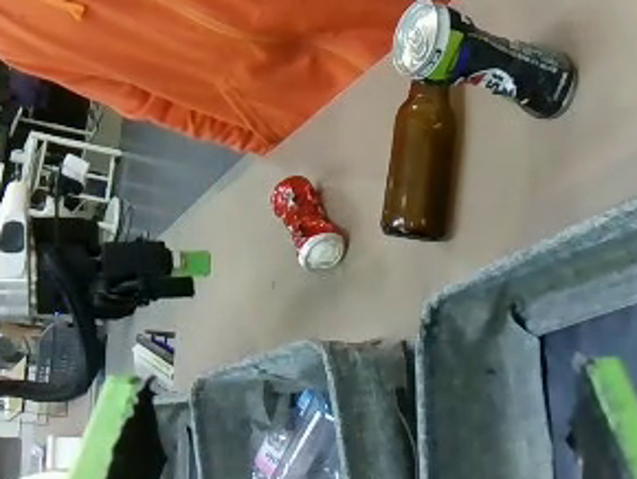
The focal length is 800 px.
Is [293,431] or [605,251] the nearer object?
[605,251]

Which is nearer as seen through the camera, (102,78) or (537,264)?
(537,264)

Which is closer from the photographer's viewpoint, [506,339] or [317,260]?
[506,339]

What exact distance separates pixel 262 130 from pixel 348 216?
276 mm

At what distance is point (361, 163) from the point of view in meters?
0.824

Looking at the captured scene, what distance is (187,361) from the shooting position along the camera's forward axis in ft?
3.972

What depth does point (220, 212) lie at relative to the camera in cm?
117.2

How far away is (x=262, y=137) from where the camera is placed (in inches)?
42.15

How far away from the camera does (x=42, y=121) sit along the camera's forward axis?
6135 millimetres

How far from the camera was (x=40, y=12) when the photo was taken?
89.7 centimetres

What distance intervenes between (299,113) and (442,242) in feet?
1.346

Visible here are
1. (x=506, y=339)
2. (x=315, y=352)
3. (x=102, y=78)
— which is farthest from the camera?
(x=102, y=78)

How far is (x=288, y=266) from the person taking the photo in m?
0.943

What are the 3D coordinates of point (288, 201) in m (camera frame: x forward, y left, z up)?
(0.871, 0.033, 0.042)

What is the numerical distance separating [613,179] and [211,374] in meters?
0.451

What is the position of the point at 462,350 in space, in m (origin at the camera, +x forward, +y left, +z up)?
(0.550, -0.101, -0.080)

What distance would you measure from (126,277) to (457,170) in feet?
1.036

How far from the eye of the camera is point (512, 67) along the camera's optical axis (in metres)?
0.535

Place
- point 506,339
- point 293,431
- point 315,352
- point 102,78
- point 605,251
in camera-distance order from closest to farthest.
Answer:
point 605,251
point 506,339
point 315,352
point 293,431
point 102,78

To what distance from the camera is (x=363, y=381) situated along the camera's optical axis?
0.612 meters

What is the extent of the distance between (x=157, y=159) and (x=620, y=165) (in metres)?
5.075

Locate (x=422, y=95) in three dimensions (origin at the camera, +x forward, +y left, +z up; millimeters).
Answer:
(674, -91, 125)

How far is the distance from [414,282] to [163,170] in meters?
4.646
